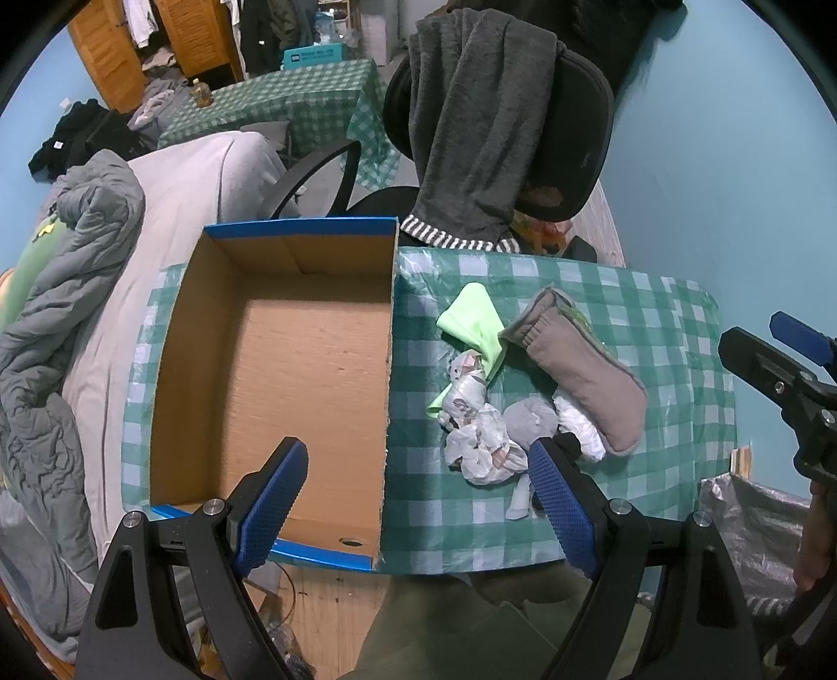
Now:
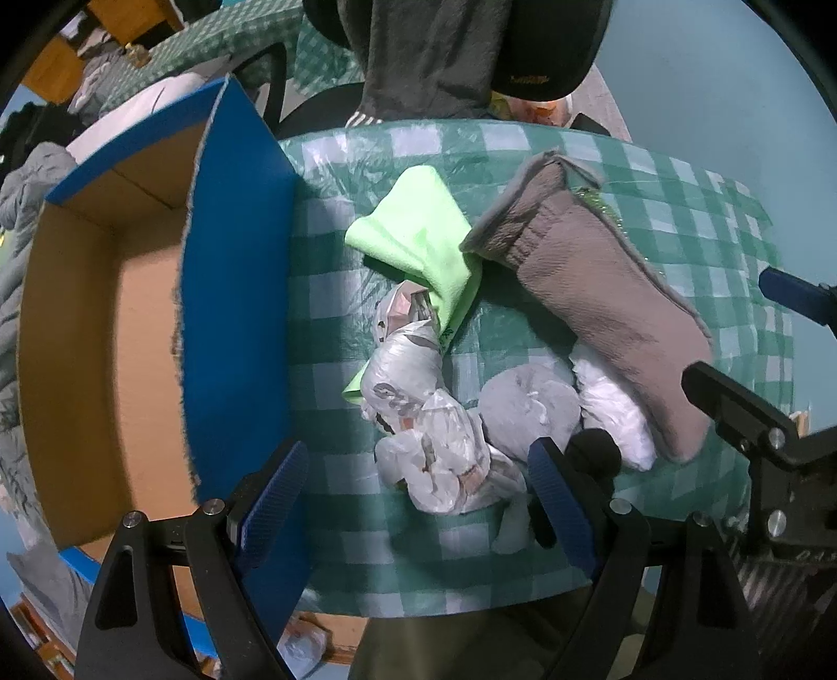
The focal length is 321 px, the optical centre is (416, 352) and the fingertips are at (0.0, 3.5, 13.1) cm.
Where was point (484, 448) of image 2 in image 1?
[506, 438]
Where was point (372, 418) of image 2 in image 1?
[446, 420]
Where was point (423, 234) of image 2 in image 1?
[478, 325]
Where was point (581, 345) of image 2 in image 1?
[558, 388]
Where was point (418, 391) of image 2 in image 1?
[476, 404]
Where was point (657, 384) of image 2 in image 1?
[601, 409]
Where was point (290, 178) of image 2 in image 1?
[397, 277]
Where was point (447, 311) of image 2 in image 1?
[489, 368]
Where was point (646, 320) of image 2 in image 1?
[596, 375]
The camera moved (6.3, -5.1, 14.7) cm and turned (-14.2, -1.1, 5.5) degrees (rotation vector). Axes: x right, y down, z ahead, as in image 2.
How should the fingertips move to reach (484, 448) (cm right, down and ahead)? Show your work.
In image 1: (506, 438)
Lens distortion: small
Without the rotation = (506, 438) rotated by (14.2, 1.1, -5.5) degrees = (514, 348)
Parallax in y = 348 - 448 = -100 px
Pixels from centre = 348 - 352 = -4 px
Depth = (focal length · move down - pixels from centre · move ahead) / parallax = (321 · (-5.1) - (-4) · 14.7) / (-100) = (-1637.1 - (-58.8)) / (-100) = -1578.3 / (-100) = 15.8 cm
Right of the camera ≈ 3.5 cm
Down from the camera ≈ 4.9 cm
From the fingertips = (right, down, depth) - fingertips = (3.5, 4.9, 15.8) - (0.0, 3.5, 13.1) = (3.5, 1.4, 2.7) cm
Is that point where the fingertips would close? no
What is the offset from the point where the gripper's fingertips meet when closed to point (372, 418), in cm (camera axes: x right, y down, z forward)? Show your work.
In image 1: (446, 420)
Lens distortion: small
Without the rotation = (446, 420) rotated by (14.2, 1.1, -5.5) degrees = (454, 336)
Parallax in x = 454 - 372 = 82 px
Pixels from centre = 454 - 416 = 38 px
Depth = (focal length · move right - pixels from centre · move ahead) / parallax = (321 · 6.3 - 38 · 14.7) / 82 = (2022.3 - 558.6) / 82 = 1463.7 / 82 = 17.9 cm
Right of the camera = (x - centre x) · depth / focal length = (372 - 416) · 17.9 / 321 = -2.5 cm
Down from the camera = (y - centre y) · depth / focal length = (418 - 352) · 17.9 / 321 = 3.7 cm
From the fingertips = (right, down, depth) - fingertips = (-2.5, 3.7, 17.9) - (0.0, 3.5, 13.1) = (-2.5, 0.2, 4.8) cm
Is that point where the fingertips would close? no
